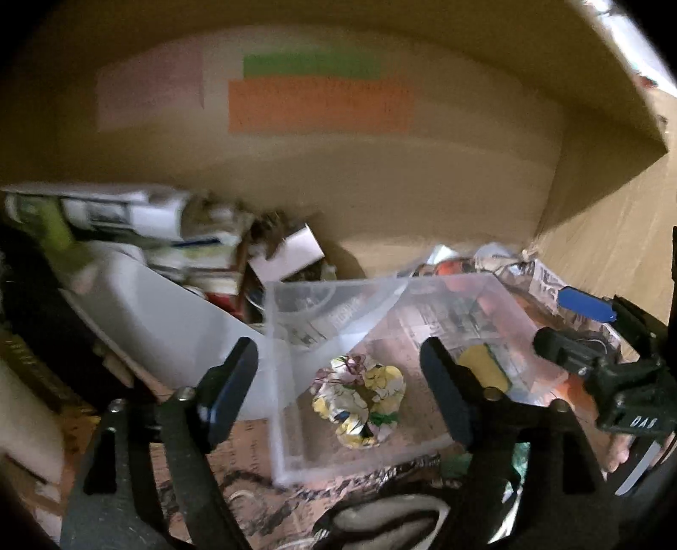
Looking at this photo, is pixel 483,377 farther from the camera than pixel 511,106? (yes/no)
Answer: no
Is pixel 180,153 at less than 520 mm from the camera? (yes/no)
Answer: yes
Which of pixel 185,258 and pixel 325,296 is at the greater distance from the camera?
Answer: pixel 325,296
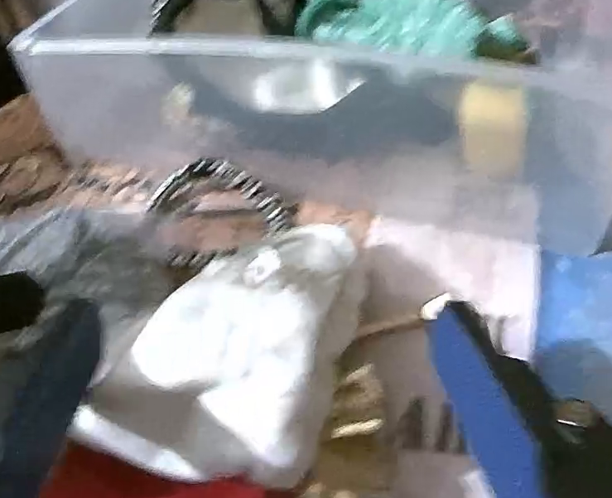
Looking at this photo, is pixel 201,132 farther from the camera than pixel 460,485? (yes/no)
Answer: yes
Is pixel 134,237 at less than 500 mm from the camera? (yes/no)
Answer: yes
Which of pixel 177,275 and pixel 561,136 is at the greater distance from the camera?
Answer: pixel 177,275
